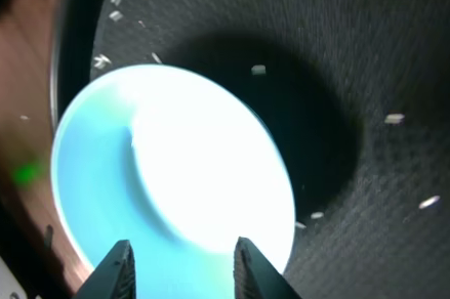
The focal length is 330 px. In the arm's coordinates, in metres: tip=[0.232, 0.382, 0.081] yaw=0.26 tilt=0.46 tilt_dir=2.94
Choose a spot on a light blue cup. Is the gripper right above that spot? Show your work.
Light blue cup: at (169, 177)
Where the gripper would land: (257, 177)
Gap right in the picture ≈ -0.052 m
Gap up in the picture ≈ -0.008 m
Picture right, in the arm's axes = (cos(yaw), sin(yaw)) = (cos(0.26), sin(0.26)) = (0.966, 0.257)
Picture up, in the arm's axes = (-sin(yaw), cos(yaw)) = (-0.257, 0.966)
Move = gap right · picture right + gap up · picture up = -0.052 · (0.966, 0.257) + (-0.008) · (-0.257, 0.966) = (-0.048, -0.021) m
Target = tip + move = (0.232, 0.382) + (-0.048, -0.021) = (0.184, 0.361) m
Distance to move = √((-0.048)² + (-0.021)²) = 0.052 m
Lined up (within 0.02 m)? 0.052 ≥ 0.02, so no
